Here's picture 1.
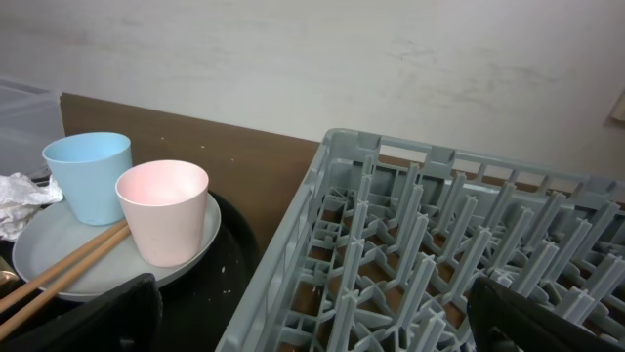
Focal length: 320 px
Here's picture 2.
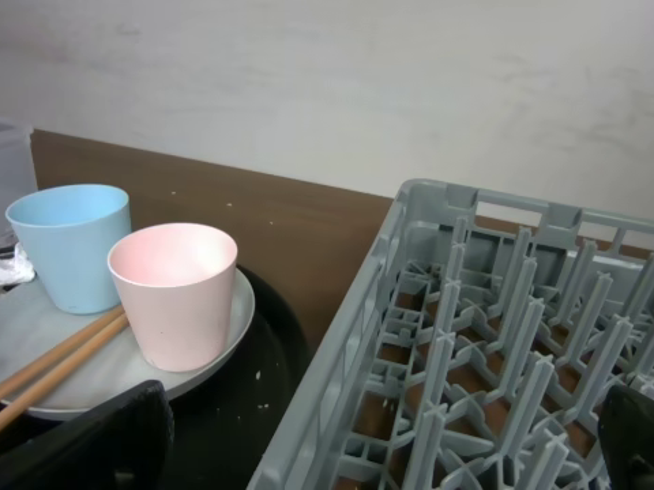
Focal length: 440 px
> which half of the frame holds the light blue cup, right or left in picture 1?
left
